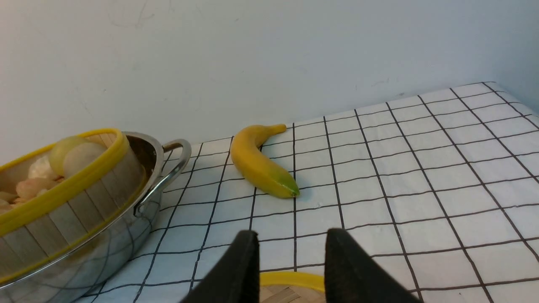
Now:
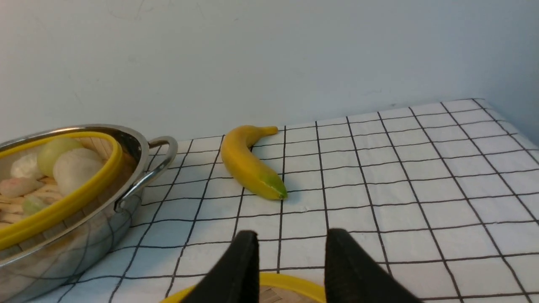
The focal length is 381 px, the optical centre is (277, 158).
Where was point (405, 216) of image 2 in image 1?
[421, 206]
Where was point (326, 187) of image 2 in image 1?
[339, 181]
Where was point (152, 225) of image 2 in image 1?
[168, 231]
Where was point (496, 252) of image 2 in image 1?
[517, 236]
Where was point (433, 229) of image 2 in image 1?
[450, 217]
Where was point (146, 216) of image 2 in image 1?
[162, 221]
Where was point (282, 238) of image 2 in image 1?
[297, 236]
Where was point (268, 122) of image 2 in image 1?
[276, 120]
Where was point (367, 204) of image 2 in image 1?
[381, 196]
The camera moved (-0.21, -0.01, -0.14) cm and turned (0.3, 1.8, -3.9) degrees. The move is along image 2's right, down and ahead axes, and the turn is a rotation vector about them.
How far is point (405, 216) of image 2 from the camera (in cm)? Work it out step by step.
Same point in image 1: (421, 206)
Lens distortion: small
Corrected for the turn = (421, 206) rotated by (-0.3, -1.8, 3.9) degrees = (404, 217)
Disparity in x = 404 - 405 = -1 px, too small to triangulate
Estimated depth ~ 38.2 cm
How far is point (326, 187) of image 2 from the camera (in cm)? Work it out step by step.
Same point in image 1: (339, 181)
Lens distortion: small
Corrected for the turn = (339, 181) rotated by (-0.3, -1.8, 3.9) degrees = (325, 187)
Disparity in x = 325 - 326 = -1 px, too small to triangulate
Estimated depth ~ 44.2 cm
